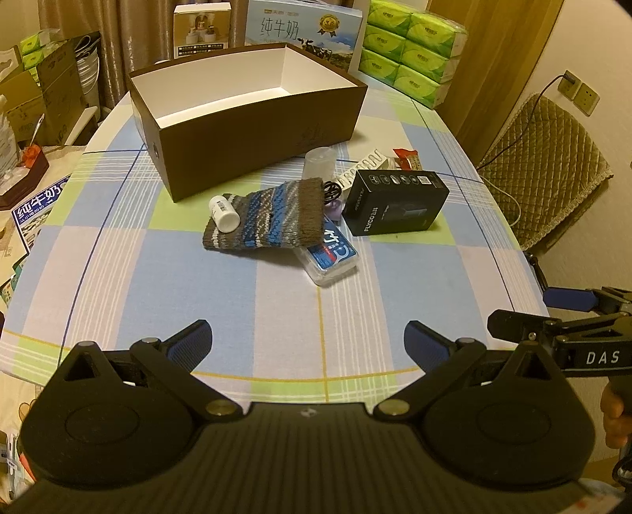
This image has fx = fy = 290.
Input: The small white pill bottle vs the translucent plastic cup, which is nearer the lens?
Output: The small white pill bottle sits closer.
Input: How far is the striped knitted woollen pouch from me, looking through this camera? Give it in cm.
Output: The camera is 31.9 cm from the striped knitted woollen pouch.
Input: The black rectangular carton and the checked tablecloth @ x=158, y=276: which one is nearer to the camera?
Output: The checked tablecloth is nearer.
Input: How wide is the small white pill bottle where the fingers would close on it? Give it in cm.
Output: I'd say 2.7 cm.
Input: The black rectangular carton @ x=395, y=201 from the small white pill bottle @ x=224, y=213, distance? Give it in cm.
Output: Around 20.4 cm, point to point.
Input: Guess how far the blue label is from the lens. Give it in cm.
Output: The blue label sits about 32.0 cm away.
